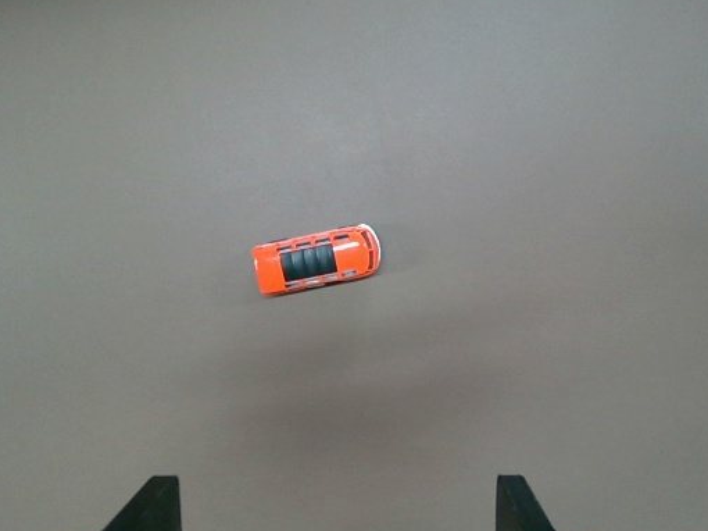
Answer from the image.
From this vantage point, how far off is the point at (x=75, y=232)? No need to be exact. Tell me briefly. Answer: 22 inches, roughly.
Give me the direct distance from the point at (x=195, y=102) to the point at (x=38, y=3). No need to be exact. Tell me briefly. Answer: Best guess: 7 inches.
Camera distance of the point at (x=38, y=3)? No need to be exact. Tell me briefly. Answer: It's 21 inches away.
Distance of the point at (x=56, y=156) from the lens? No need to be exact. Tell me briefly. Answer: It's about 22 inches away.
Could you work out the distance between the point at (x=75, y=232) and the point at (x=251, y=195)? No need to be exact. Tell me briefly. Answer: The distance is about 7 inches.
